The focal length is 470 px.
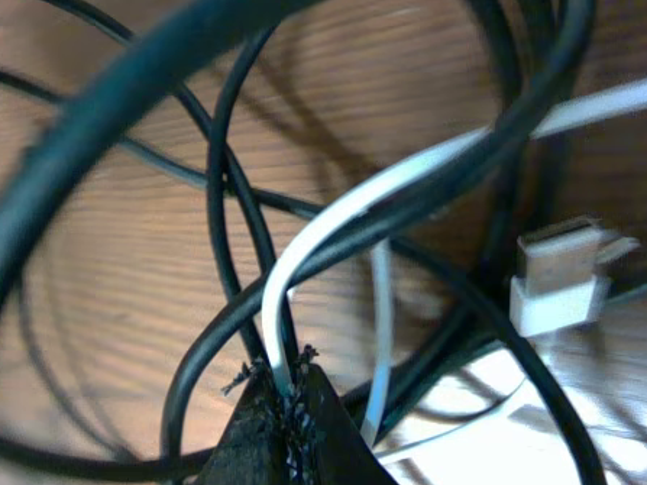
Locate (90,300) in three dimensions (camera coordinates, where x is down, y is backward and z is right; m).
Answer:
(0.028, -0.217, -0.112)

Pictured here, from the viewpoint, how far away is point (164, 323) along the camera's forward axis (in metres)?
0.19

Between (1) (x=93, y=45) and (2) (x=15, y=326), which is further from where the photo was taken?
(2) (x=15, y=326)

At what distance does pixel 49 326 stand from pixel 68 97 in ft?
0.40

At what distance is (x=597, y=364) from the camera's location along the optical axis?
11.1 cm

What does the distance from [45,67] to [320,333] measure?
18.9cm

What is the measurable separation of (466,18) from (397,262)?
0.06 metres

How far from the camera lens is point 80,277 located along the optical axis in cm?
21.9

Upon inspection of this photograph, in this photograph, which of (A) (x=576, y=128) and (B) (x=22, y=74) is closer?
(A) (x=576, y=128)

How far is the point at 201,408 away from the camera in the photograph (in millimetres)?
182

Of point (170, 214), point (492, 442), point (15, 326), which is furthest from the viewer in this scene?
point (15, 326)

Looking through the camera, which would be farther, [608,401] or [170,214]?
[170,214]

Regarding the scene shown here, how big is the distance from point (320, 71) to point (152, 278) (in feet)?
0.36

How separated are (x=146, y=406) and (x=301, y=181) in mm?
129

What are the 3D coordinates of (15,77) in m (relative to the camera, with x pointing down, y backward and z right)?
(-0.088, -0.231, -0.163)

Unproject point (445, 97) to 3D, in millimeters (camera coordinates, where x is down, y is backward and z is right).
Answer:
(-36, -121, 30)

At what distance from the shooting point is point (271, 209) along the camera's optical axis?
15.3 centimetres

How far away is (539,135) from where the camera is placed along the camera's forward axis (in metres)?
0.11

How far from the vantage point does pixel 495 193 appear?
11.7 centimetres

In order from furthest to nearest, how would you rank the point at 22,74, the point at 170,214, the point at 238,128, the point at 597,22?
the point at 22,74 → the point at 170,214 → the point at 238,128 → the point at 597,22

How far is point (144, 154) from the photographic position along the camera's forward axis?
18.4cm

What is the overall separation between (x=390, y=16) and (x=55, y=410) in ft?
0.84

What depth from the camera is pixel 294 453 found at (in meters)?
0.07
